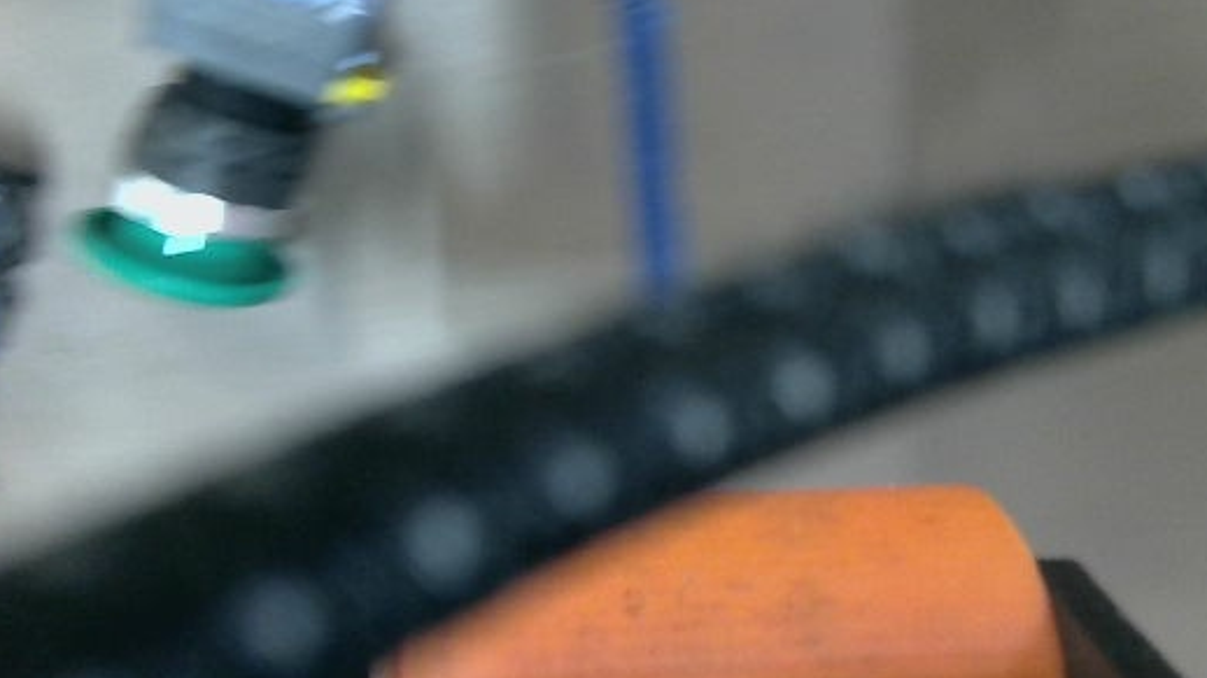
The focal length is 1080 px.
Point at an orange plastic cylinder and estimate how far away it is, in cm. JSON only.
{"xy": [865, 623], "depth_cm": 11.4}
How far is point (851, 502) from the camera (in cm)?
12.9
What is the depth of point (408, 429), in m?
0.146
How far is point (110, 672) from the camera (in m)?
0.113
